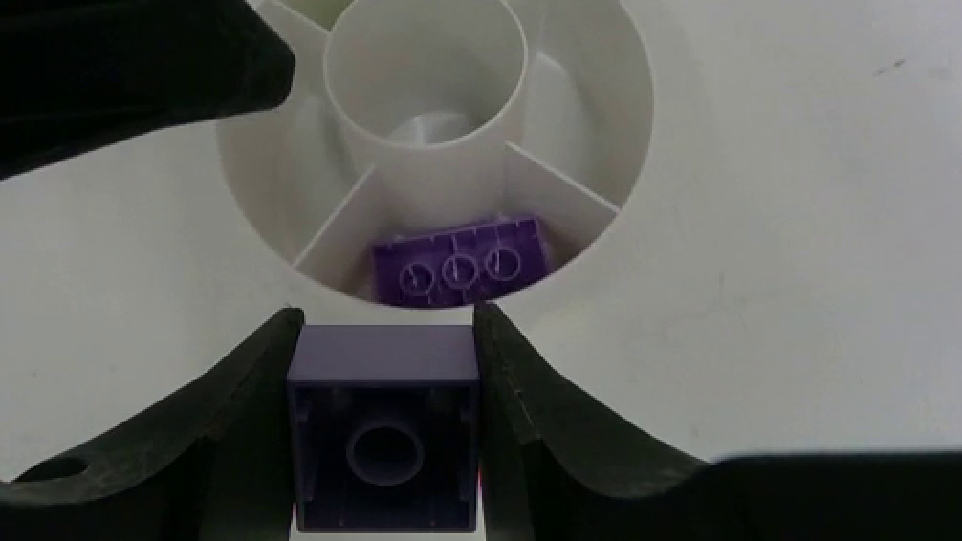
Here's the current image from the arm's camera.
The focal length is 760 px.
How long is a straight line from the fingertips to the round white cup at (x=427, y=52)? 149 mm
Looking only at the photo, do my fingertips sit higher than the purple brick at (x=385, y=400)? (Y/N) Y
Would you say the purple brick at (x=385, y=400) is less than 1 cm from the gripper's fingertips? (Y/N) N
